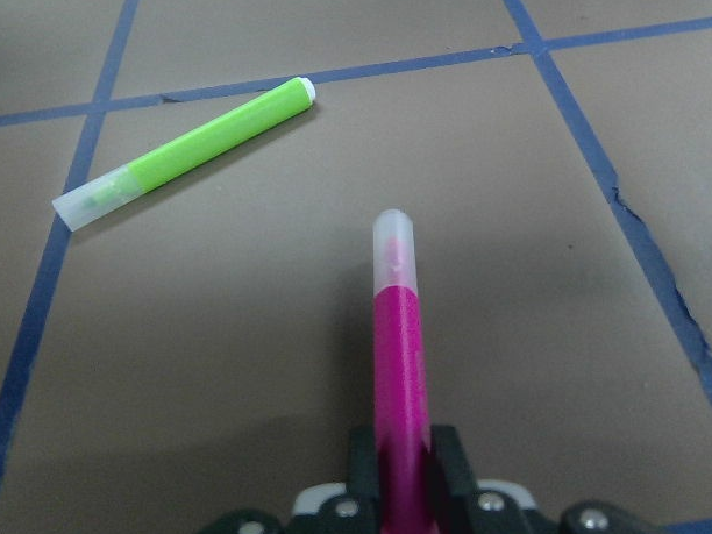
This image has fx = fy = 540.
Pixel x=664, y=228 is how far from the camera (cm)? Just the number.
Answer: 21.2
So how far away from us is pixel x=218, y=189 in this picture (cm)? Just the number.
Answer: 25.0
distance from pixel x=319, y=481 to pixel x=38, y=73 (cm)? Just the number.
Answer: 29.9
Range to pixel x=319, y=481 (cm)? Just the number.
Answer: 16.8
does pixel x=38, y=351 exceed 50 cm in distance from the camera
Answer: no
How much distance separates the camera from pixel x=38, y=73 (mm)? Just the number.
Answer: 324
